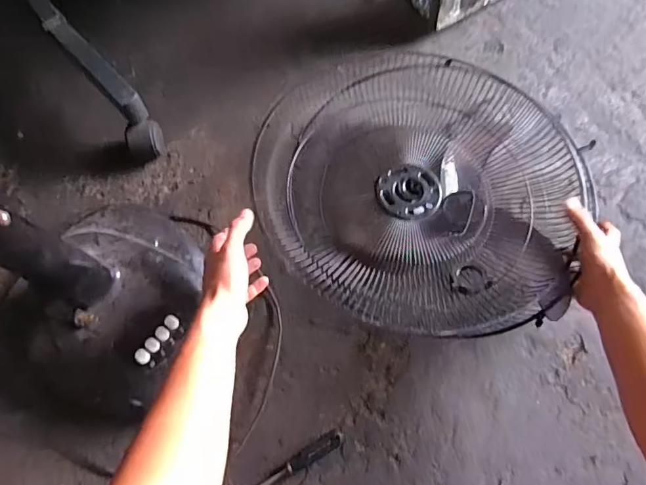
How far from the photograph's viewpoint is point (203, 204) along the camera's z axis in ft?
2.310

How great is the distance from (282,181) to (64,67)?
18.37 inches

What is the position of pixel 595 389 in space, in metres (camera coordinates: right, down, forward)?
(0.381, 0.205, 0.610)

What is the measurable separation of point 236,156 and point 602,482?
27.74 inches

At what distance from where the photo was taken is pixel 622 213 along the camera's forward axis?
0.705 metres

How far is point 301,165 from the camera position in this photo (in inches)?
26.14

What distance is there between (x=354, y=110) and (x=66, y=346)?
52.9 cm

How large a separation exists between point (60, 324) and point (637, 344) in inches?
25.96

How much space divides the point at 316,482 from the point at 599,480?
1.222 feet

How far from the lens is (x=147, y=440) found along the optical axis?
0.315 m

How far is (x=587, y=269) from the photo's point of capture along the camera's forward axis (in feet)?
1.701

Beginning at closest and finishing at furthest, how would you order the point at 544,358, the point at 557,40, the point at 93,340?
1. the point at 93,340
2. the point at 544,358
3. the point at 557,40

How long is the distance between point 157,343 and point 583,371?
58.9cm

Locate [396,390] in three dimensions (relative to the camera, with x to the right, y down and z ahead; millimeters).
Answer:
(101, 205, 605)

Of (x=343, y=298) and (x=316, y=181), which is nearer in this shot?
(x=343, y=298)

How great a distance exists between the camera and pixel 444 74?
702mm

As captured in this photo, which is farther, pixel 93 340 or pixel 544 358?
pixel 544 358

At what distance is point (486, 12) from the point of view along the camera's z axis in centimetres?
84.6

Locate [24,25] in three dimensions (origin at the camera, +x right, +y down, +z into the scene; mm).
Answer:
(-476, -345, 696)

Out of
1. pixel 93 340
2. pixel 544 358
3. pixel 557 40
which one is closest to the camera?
pixel 93 340

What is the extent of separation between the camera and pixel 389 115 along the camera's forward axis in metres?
0.706

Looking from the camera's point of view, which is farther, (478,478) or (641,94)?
(641,94)

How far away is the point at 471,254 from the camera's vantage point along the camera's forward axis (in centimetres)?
59.6
